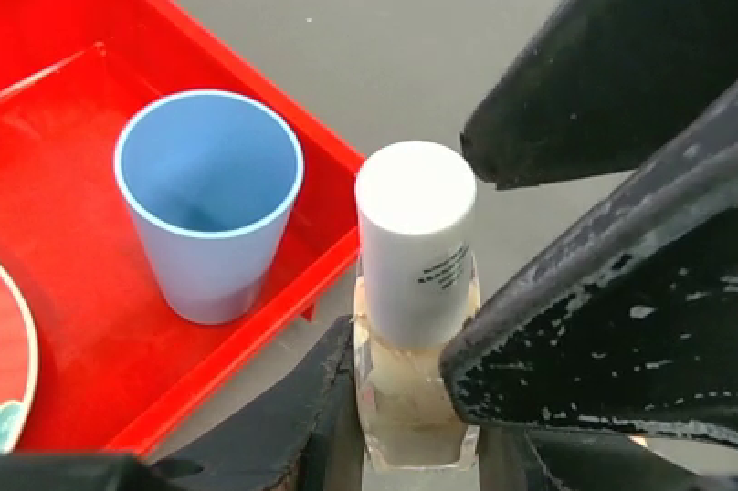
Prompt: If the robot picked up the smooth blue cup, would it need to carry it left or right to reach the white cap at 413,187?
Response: Right.

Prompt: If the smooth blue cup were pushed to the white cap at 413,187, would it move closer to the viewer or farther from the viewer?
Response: Closer.

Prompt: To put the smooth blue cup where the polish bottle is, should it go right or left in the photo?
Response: Right.

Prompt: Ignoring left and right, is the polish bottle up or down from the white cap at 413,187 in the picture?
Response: Down.

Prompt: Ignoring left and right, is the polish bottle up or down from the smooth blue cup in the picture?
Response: Down.

